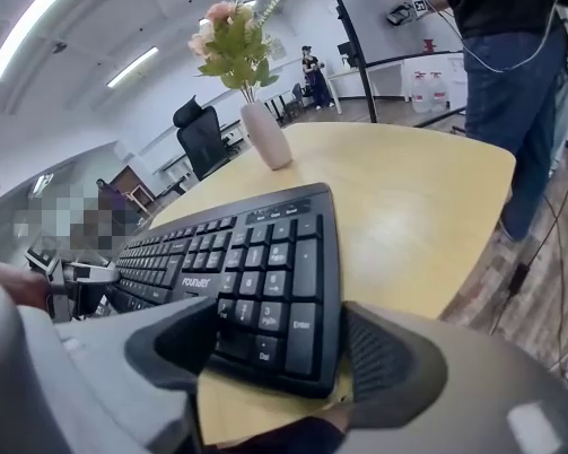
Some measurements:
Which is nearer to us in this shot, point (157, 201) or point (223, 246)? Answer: point (223, 246)
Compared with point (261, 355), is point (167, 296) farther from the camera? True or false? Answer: true
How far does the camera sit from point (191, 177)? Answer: 3452 mm
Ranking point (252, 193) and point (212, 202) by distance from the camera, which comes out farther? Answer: point (212, 202)
